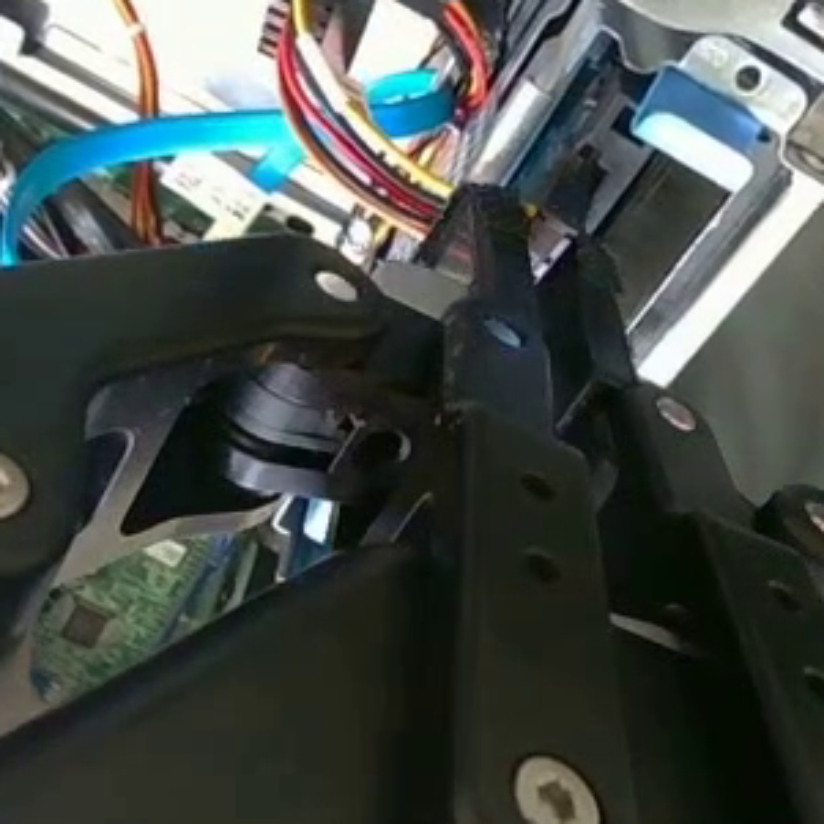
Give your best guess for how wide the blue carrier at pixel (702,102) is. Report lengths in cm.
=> Roughly 1.0 cm.
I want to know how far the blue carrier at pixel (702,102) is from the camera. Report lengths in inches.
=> Roughly 5.6 in.
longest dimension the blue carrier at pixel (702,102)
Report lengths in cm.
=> Roughly 1.8 cm.
